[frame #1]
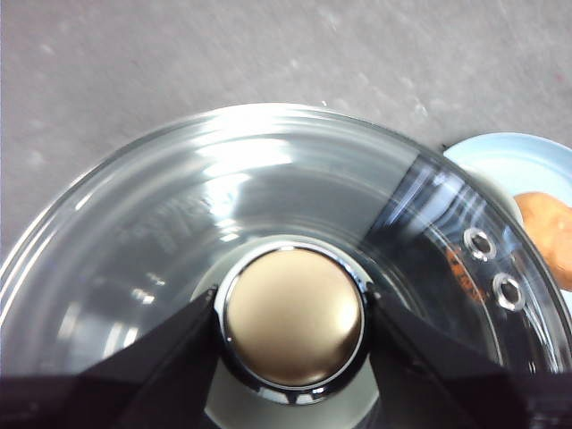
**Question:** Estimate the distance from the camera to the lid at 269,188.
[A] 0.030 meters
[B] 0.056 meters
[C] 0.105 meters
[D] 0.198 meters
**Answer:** D

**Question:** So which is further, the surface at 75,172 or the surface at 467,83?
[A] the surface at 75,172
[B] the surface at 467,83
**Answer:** B

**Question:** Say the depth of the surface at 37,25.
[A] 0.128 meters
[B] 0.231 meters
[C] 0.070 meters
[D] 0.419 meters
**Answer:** D

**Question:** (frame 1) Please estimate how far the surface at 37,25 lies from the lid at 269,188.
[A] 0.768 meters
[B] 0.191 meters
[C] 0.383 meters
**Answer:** C

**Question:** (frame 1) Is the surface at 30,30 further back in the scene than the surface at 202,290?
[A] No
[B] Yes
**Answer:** B

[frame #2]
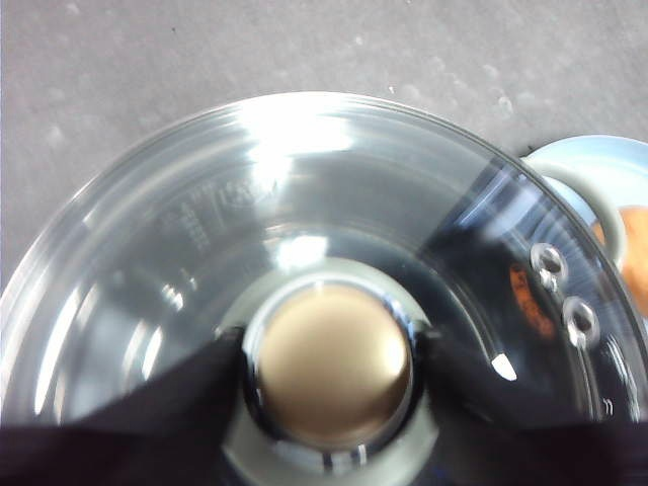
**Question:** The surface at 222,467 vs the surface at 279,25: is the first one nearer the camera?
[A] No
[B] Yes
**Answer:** B

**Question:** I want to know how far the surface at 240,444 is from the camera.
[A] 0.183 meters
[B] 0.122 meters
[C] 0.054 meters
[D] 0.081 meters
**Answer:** B

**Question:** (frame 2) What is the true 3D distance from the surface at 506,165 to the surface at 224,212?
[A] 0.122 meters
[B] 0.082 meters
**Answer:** A

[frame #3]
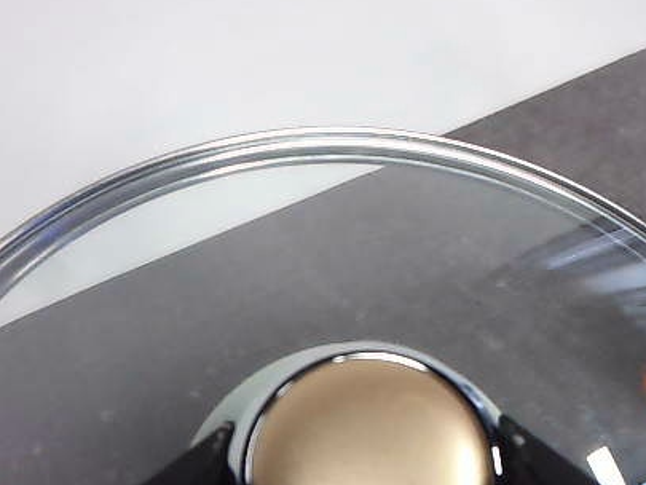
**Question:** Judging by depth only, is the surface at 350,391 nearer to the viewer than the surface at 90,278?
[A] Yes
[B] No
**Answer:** A

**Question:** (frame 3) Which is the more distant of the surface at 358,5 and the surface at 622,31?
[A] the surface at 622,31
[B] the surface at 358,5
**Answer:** A

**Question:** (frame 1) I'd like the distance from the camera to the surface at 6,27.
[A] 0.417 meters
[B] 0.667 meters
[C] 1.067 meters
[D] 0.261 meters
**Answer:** A

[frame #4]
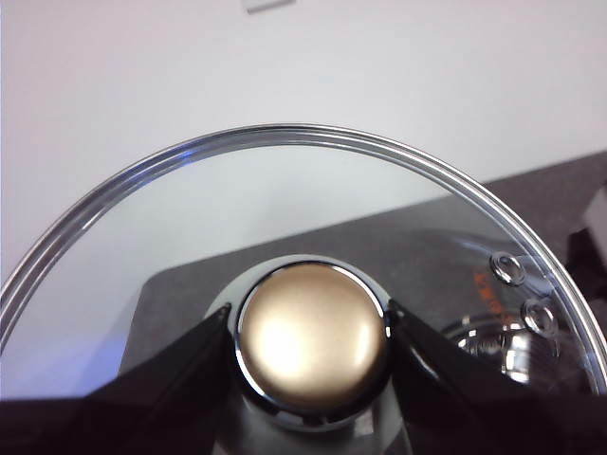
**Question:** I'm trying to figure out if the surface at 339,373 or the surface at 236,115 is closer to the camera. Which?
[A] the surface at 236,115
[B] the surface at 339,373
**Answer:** B

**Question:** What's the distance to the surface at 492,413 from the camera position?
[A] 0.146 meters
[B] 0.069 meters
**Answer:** B

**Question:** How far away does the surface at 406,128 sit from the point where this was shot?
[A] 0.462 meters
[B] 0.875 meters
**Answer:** B

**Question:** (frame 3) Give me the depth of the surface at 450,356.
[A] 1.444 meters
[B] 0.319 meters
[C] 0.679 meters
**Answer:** C

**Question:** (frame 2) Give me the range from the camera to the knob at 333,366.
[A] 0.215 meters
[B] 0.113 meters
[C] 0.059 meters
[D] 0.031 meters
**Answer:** B

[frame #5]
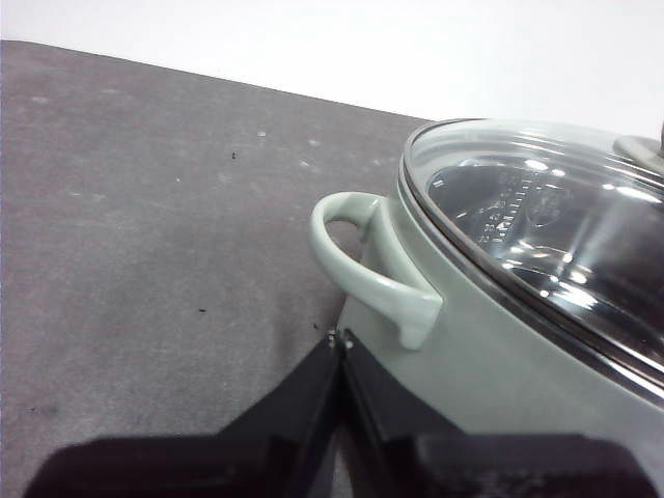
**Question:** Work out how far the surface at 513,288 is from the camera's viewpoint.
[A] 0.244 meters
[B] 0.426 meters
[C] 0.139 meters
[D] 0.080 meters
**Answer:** C

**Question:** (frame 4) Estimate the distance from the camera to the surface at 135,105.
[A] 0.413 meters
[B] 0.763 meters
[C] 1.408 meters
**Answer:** B

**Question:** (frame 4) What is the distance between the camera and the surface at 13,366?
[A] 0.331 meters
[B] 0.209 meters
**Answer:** B

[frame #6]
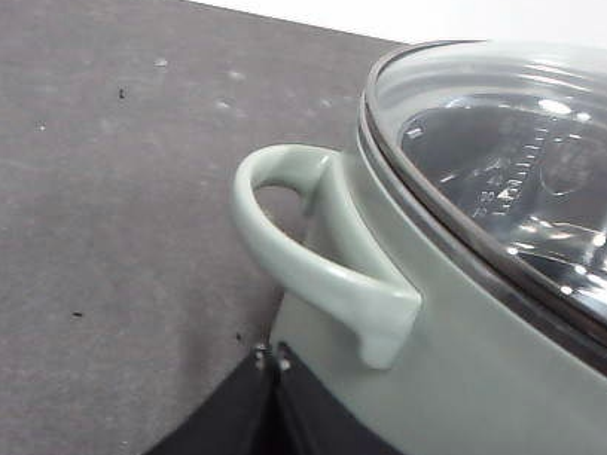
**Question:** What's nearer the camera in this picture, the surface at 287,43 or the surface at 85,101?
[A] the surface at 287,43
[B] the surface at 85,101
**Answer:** B

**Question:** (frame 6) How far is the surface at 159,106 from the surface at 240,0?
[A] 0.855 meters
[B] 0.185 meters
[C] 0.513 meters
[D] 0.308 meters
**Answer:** D

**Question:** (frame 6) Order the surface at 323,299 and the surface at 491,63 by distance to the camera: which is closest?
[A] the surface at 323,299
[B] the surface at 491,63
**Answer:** A

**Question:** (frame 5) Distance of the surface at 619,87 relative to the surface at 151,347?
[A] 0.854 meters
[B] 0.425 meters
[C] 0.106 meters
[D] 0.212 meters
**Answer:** A

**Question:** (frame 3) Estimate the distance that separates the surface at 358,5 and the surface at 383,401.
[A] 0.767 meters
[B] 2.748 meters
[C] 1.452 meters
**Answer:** A

